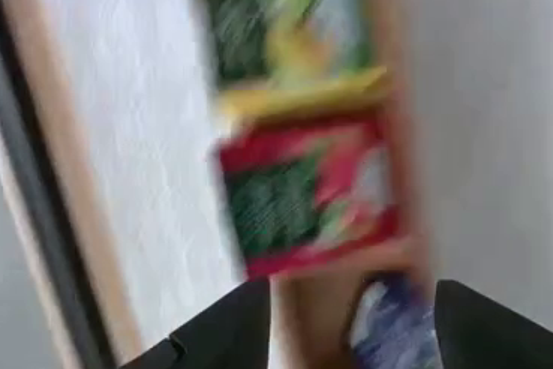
The off-center distance of the red packet located at (312, 194) from the gripper centerline is 1.3 centimetres to the left.
Measured against the claw, the dark packet located at (393, 350) lies right.
You point straight at the yellow-green packet located at (273, 24) after moving 3.0 centimetres to the left and 6.3 centimetres up.
The forward offset of the dark packet located at (393, 350) from the gripper's fingertips along the gripper's axis is 10.4 centimetres.
The up/down move of the end effector in its own frame that lines it up with the dark packet located at (393, 350) is 8.5 centimetres down.
